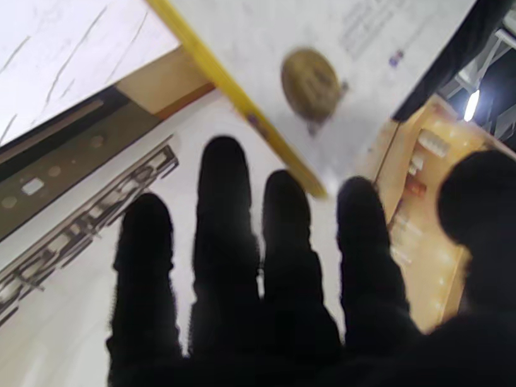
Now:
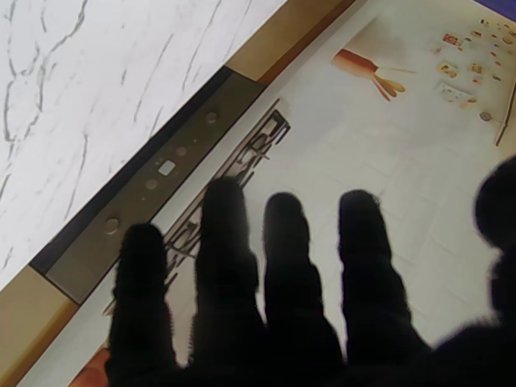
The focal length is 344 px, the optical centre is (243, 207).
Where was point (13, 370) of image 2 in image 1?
out of view
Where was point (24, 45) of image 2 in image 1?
out of view
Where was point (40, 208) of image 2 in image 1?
out of view
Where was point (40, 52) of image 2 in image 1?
out of view
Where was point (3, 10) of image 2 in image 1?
out of view
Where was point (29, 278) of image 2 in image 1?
out of view
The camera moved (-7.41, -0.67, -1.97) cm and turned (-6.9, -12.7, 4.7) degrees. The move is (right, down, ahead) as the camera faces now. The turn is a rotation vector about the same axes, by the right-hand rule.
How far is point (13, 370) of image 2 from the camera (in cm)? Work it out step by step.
Match in image 1: out of view, so can't triangulate
Estimated depth ~ 43.7 cm
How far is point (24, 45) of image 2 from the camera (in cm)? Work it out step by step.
Match in image 1: out of view, so can't triangulate
Estimated depth ~ 22.9 cm
